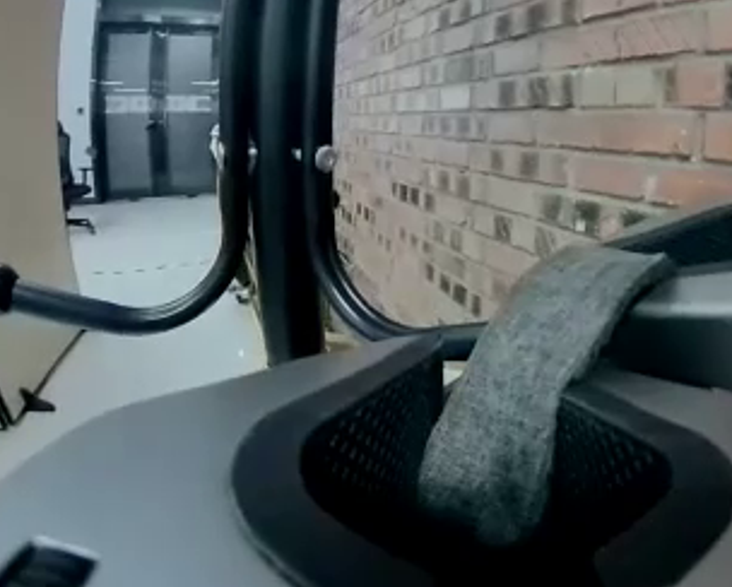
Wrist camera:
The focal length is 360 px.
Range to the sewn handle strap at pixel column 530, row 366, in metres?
Approximately 0.094 m.

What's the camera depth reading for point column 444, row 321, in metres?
Approximately 0.844 m.

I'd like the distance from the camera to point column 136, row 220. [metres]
Approximately 3.416 m.

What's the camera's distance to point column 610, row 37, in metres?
Approximately 0.289 m.

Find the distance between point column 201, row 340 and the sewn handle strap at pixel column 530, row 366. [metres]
Approximately 1.970 m.

